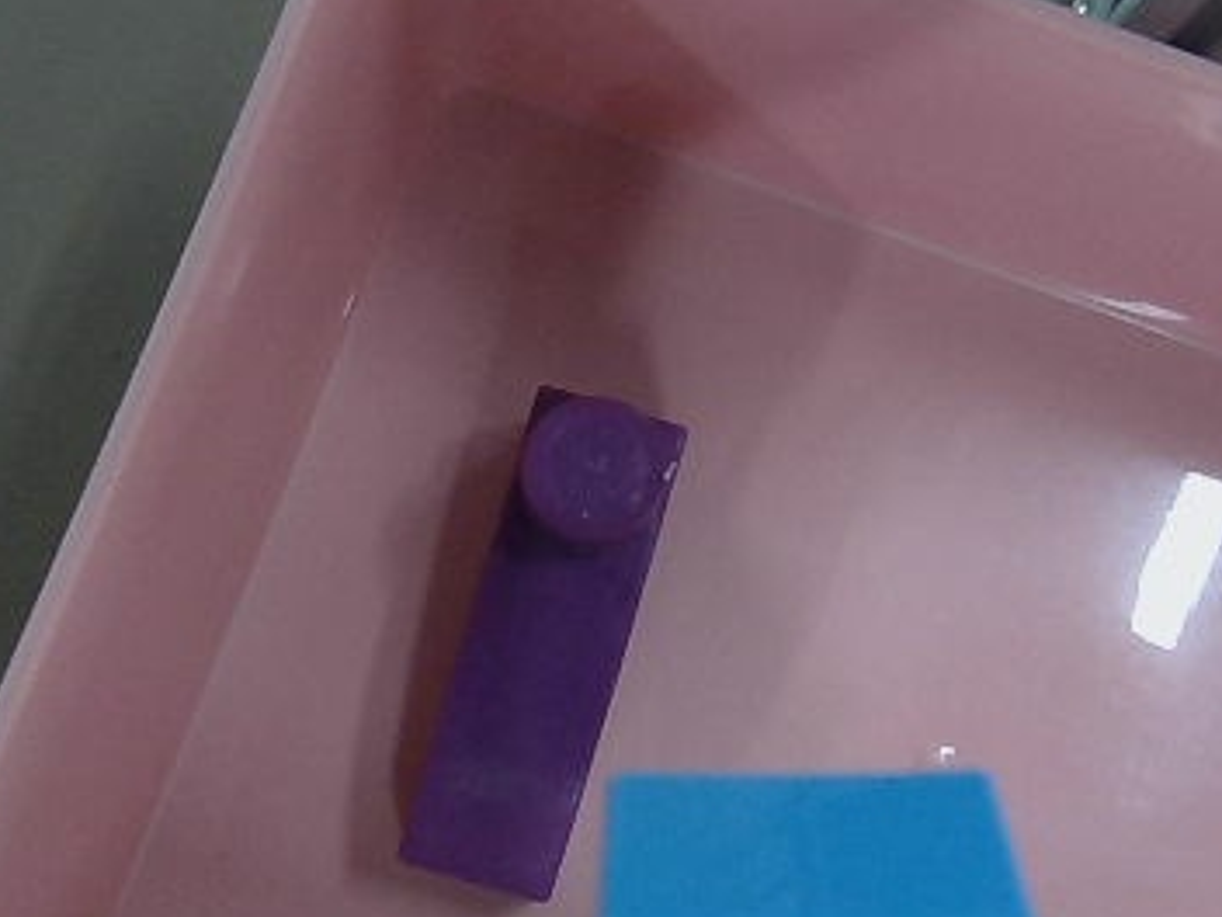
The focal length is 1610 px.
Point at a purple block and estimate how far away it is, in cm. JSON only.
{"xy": [595, 470], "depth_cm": 29.6}
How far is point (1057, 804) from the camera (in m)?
0.348
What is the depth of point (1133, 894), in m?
0.347
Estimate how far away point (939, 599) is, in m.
0.354
